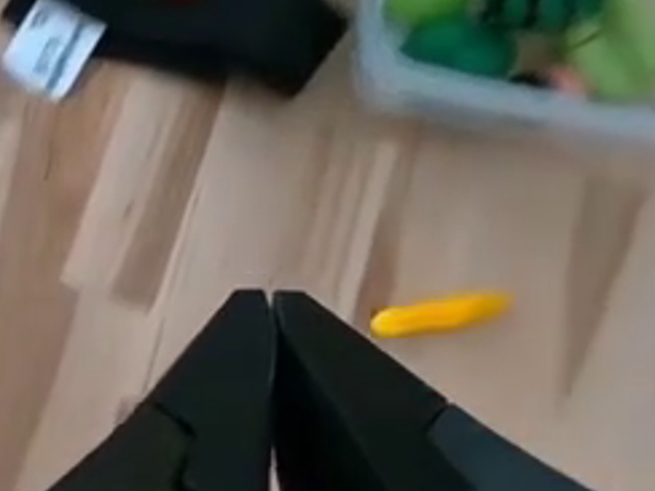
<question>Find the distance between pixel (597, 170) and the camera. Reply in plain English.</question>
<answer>45.2 centimeters.</answer>
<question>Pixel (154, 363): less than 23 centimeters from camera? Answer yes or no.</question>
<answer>no</answer>
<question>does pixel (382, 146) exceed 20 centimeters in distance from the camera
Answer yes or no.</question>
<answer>yes</answer>
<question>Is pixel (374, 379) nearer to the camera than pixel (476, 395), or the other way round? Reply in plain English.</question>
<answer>Pixel (374, 379) is closest.</answer>
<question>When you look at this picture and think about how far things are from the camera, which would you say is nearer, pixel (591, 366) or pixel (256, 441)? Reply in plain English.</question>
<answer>Pixel (256, 441) is in front.</answer>
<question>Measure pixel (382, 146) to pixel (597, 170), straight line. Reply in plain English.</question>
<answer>Best guess: 10.9 centimeters.</answer>
